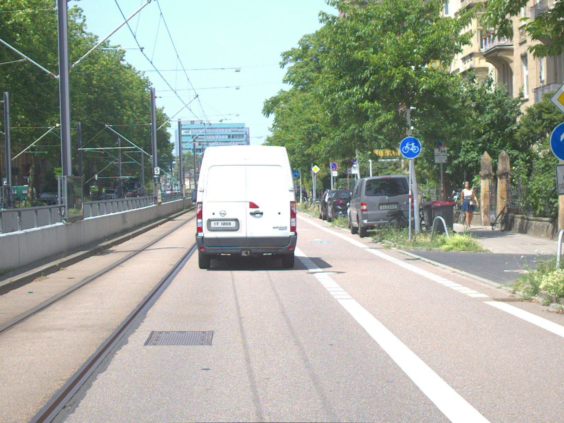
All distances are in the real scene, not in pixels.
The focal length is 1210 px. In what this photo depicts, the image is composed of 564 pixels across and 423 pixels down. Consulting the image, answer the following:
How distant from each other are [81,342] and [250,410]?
4259 mm

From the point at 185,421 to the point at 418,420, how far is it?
5.20 feet

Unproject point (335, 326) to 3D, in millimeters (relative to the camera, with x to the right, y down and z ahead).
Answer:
(609, 1315, 13853)

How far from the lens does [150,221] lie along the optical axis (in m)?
52.1

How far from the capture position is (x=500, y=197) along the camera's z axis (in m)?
41.7

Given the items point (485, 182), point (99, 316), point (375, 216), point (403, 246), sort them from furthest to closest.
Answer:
point (485, 182)
point (375, 216)
point (403, 246)
point (99, 316)

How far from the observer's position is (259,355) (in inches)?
453

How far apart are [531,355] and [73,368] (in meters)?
4.30

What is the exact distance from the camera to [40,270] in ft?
74.3

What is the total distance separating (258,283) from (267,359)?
9279 mm

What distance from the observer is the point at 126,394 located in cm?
918

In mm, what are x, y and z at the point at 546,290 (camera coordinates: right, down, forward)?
(3805, 1123, 17428)

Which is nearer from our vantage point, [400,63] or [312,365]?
[312,365]

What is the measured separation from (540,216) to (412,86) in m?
5.44

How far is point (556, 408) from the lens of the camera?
875cm

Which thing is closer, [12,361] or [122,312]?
[12,361]

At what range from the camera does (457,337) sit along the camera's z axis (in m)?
12.9

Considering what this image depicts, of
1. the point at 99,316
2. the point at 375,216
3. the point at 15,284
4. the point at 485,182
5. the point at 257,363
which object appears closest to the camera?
the point at 257,363

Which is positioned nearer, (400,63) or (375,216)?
(400,63)

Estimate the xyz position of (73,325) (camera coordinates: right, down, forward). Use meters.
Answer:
(-2.42, 1.32, 14.00)

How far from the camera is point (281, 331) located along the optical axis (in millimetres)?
13371

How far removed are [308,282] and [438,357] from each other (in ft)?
31.3

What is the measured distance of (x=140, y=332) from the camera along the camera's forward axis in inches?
518
